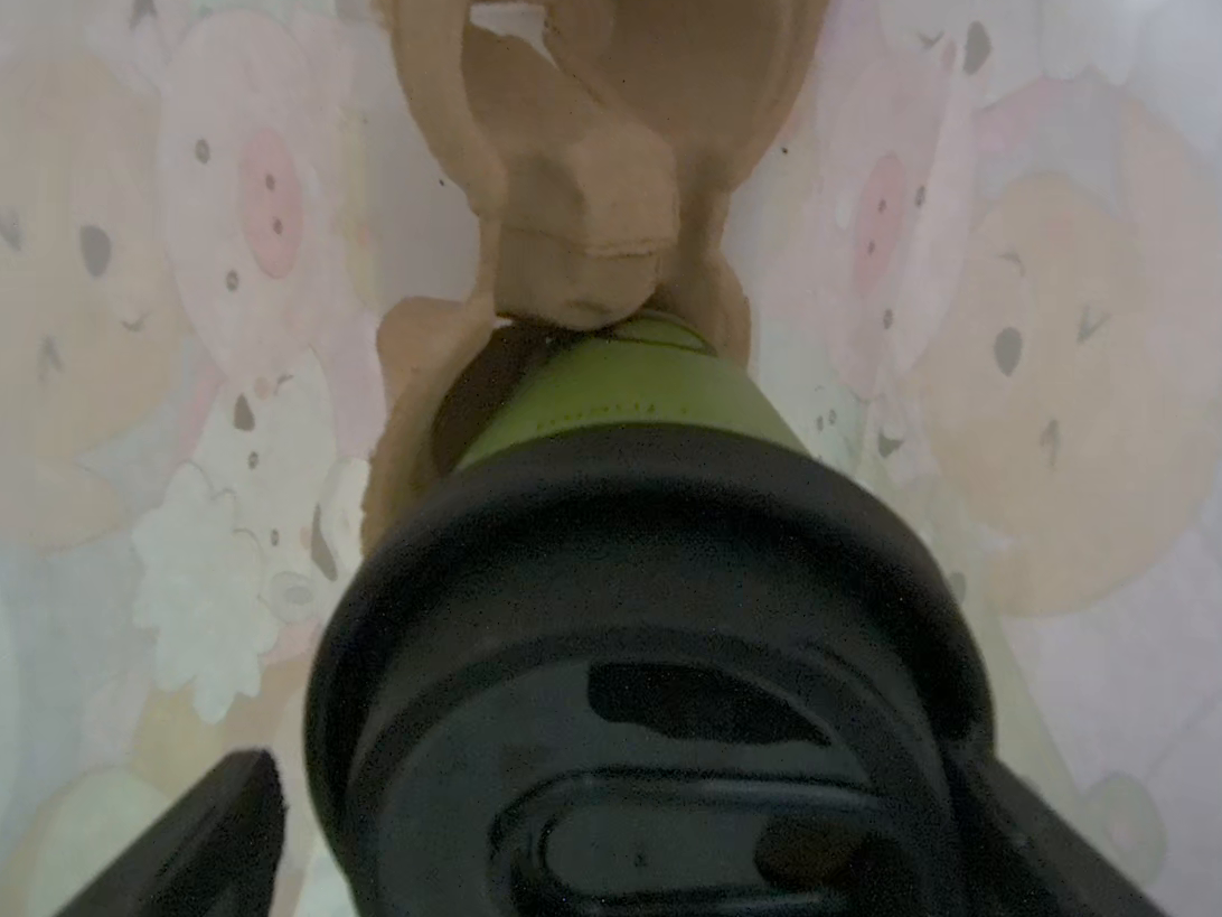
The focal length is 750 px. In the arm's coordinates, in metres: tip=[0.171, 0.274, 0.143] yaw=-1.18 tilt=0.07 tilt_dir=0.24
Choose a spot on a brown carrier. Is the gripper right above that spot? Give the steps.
Brown carrier: pixel (640, 53)
Going straight down, the gripper lands at: (600, 789)
Error right in the image ≈ 0.010 m
Error up in the image ≈ 0.078 m
Image right, in the arm's axes = (cos(yaw), sin(yaw)) = (cos(-1.18), sin(-1.18)) = (0.381, -0.925)
Image up, in the arm's axes = (-sin(yaw), cos(yaw)) = (0.925, 0.381)
Move = error right * image right + error up * image up = 0.010 * (0.381, -0.925) + 0.078 * (0.925, 0.381) = (0.076, 0.020) m
Goal = tip + move = (0.171, 0.274) + (0.076, 0.020) = (0.247, 0.294) m
Length of the move = sqrt(0.076^2 + 0.020^2) = 0.079 m
Lined up (within 0.02 m)? 0.079 >= 0.02, so no
